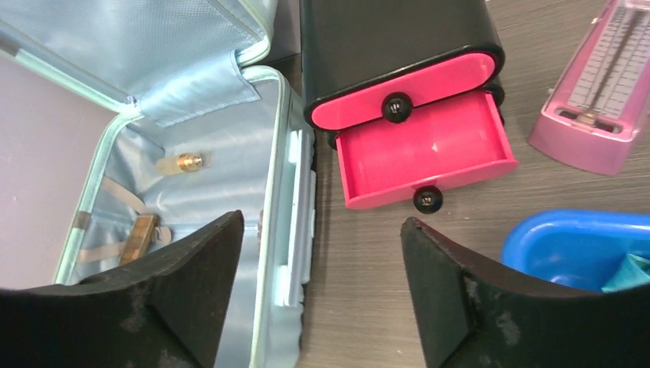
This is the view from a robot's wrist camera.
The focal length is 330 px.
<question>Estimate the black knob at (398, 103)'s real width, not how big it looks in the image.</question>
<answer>29 mm</answer>
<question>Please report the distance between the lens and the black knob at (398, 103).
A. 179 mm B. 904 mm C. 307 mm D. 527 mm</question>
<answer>C</answer>
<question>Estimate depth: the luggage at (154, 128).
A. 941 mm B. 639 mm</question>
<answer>B</answer>
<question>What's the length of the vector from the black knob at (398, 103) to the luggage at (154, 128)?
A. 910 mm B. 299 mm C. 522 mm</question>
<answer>C</answer>
